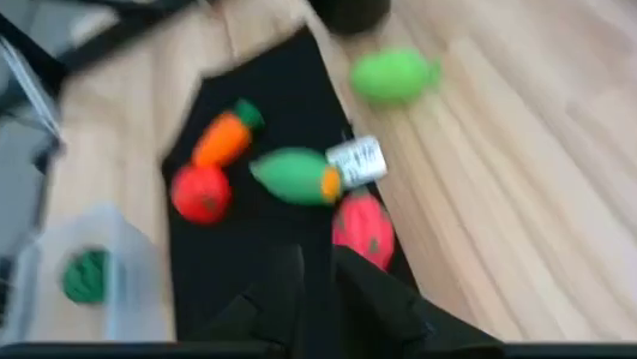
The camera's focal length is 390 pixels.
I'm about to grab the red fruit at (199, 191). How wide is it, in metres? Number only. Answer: 0.060
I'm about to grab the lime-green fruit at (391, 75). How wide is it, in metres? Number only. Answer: 0.048
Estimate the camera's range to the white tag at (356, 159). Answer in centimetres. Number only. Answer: 36.9
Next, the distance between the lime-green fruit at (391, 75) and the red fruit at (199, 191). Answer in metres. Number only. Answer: 0.214
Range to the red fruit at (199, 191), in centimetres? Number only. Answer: 38.6
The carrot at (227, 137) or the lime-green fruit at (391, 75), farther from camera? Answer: carrot
